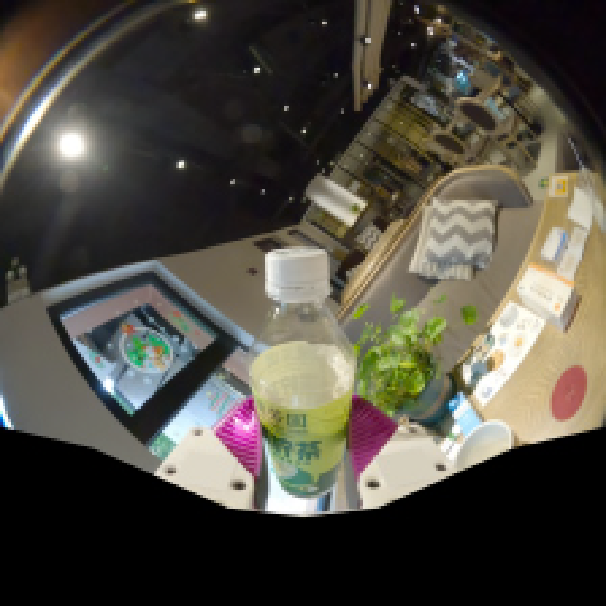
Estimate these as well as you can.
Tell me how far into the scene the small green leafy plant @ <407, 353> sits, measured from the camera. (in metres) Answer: 0.416 m or so.
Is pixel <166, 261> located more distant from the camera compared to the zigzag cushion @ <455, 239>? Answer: yes
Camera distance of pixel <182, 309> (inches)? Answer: That's 67.2 in.
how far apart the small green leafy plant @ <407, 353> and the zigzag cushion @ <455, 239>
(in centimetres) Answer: Somewhere around 87.2 cm.
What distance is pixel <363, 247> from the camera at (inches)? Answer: About 148.2 in from the camera.
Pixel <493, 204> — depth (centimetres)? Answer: Its depth is about 84.3 cm.
